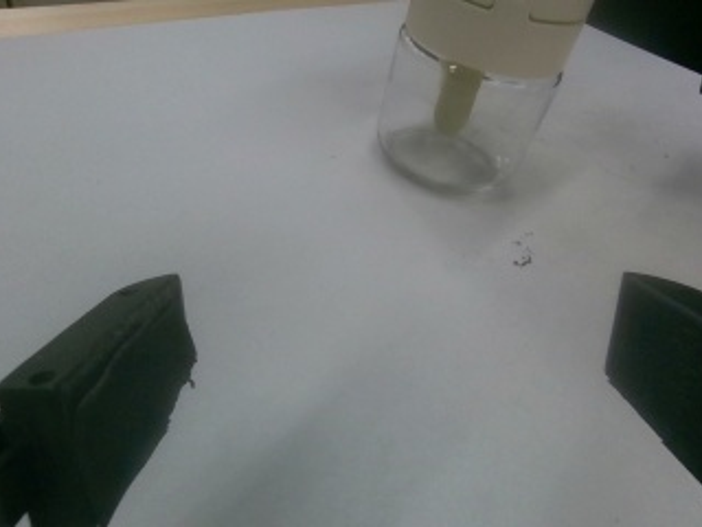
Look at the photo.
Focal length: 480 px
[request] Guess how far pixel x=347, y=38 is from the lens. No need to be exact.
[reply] 39 cm
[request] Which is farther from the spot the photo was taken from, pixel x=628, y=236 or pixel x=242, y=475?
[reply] pixel x=628, y=236
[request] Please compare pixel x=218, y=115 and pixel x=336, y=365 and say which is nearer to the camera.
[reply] pixel x=336, y=365
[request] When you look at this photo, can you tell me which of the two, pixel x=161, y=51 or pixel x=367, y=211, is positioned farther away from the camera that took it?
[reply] pixel x=161, y=51
